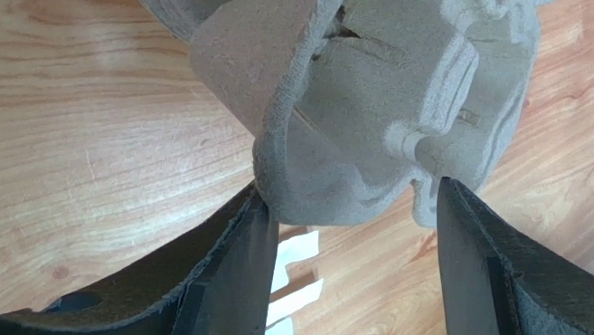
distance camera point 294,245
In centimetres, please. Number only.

28.4

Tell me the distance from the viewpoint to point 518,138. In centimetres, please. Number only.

36.5

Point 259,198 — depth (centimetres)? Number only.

12.9

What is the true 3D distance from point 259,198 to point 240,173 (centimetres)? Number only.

13.5

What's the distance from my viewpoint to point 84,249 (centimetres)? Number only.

23.4

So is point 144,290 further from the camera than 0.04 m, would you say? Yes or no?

yes

